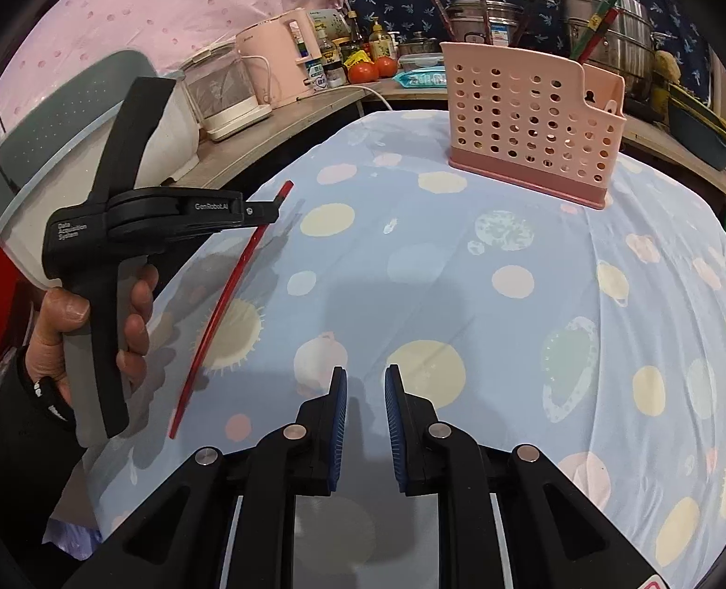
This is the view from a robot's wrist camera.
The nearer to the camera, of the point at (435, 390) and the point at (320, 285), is the point at (435, 390).
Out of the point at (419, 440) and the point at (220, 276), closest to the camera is the point at (419, 440).
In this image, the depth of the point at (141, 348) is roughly 130 mm.
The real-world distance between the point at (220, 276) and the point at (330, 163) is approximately 199 mm.
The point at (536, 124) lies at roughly 199 mm from the camera.
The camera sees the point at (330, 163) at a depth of 342 mm.
